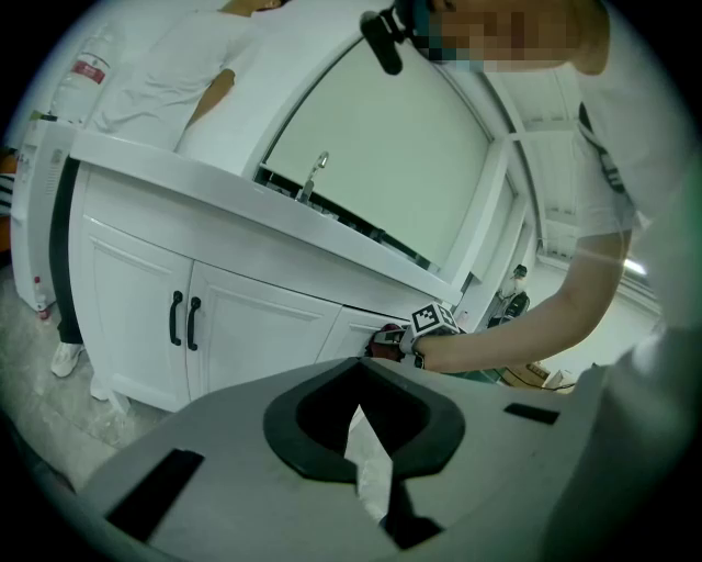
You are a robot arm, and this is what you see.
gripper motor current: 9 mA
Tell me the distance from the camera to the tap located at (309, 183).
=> around 51.5 cm
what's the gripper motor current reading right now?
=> 9 mA
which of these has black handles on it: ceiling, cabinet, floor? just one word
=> cabinet
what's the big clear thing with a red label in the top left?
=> it's a large plastic water bottle sitting on a dispenser.
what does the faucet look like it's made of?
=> shiny metal
